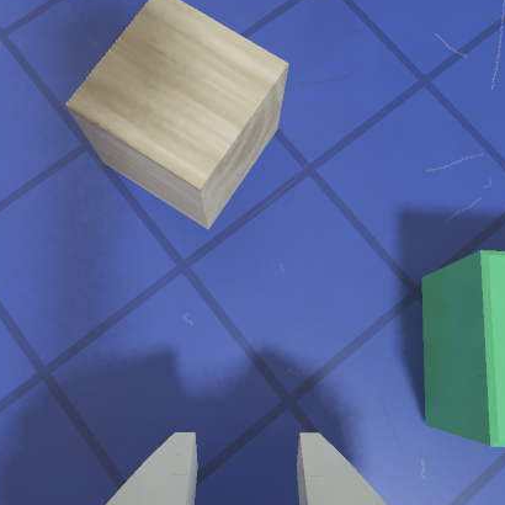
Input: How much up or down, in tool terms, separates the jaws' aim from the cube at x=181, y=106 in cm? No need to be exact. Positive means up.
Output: 7
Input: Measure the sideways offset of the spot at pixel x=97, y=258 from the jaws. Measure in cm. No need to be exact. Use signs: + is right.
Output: -5
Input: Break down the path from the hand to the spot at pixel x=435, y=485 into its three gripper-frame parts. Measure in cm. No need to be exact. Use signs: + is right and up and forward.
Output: [6, -4, 2]
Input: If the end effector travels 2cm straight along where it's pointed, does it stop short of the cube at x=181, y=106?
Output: yes
